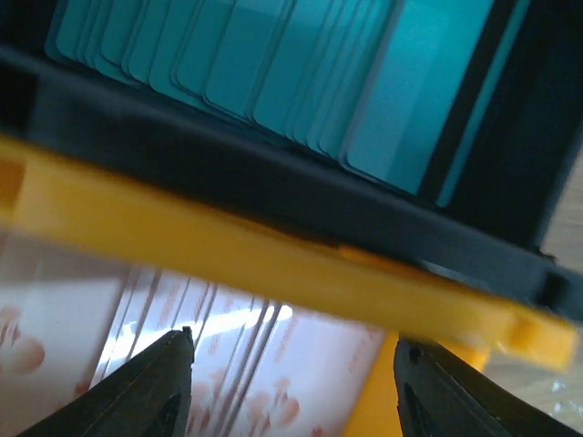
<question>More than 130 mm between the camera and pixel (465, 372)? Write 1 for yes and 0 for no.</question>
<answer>0</answer>
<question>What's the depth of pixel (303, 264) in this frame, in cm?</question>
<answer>Somewhere near 6.2 cm.</answer>
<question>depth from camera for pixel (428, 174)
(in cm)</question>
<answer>13.7 cm from the camera.</answer>
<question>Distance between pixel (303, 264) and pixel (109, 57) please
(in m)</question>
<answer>roughly 0.086 m</answer>
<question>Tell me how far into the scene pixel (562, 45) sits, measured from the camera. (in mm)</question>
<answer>Roughly 130 mm from the viewpoint.</answer>
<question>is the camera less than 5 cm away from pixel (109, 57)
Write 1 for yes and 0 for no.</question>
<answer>0</answer>
